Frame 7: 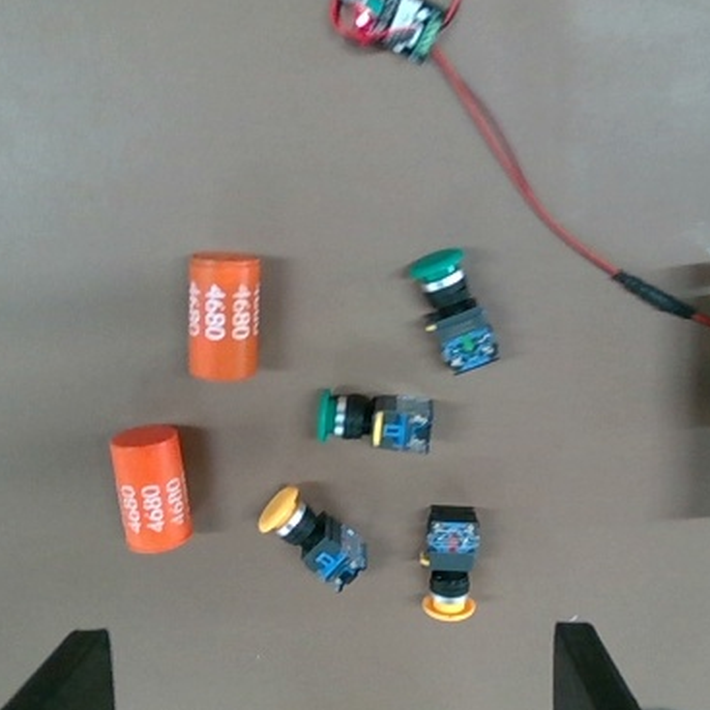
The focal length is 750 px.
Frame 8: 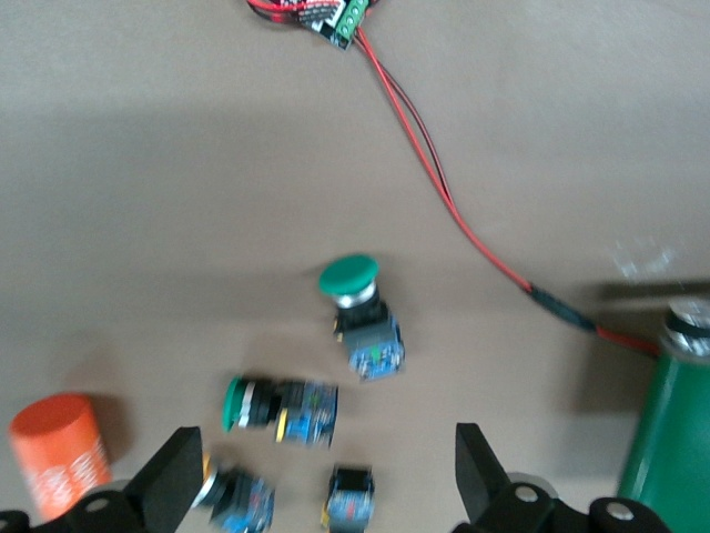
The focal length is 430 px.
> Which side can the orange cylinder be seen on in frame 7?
Left
